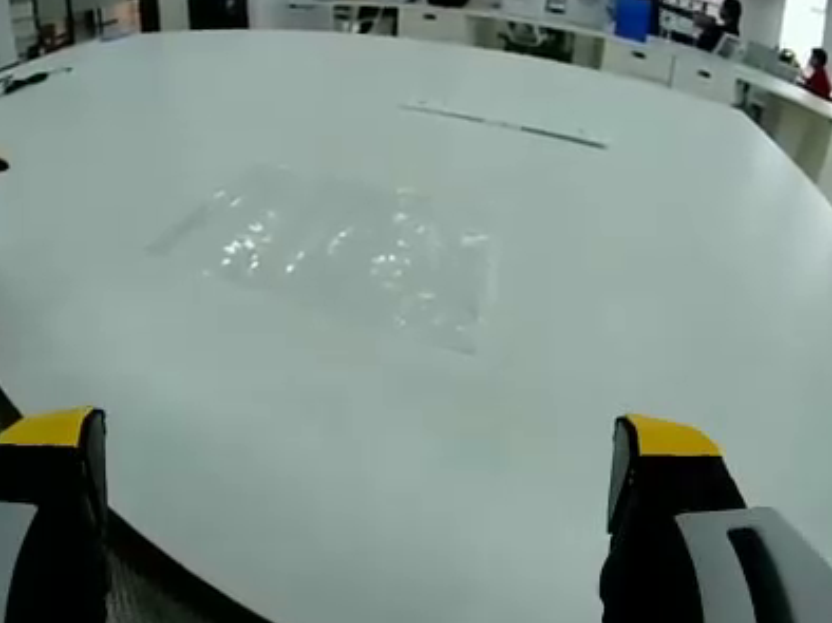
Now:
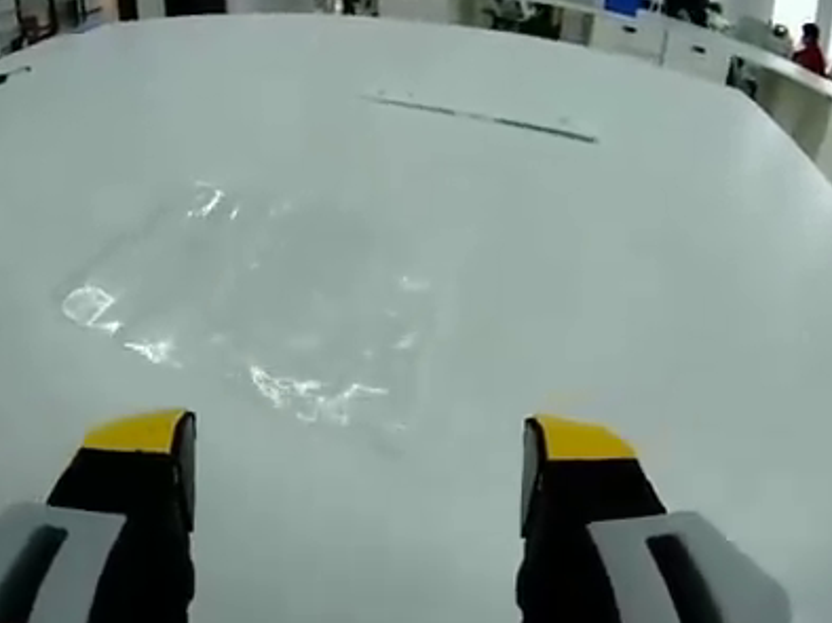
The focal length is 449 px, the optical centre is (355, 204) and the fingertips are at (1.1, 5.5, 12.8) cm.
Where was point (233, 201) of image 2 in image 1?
[288, 188]
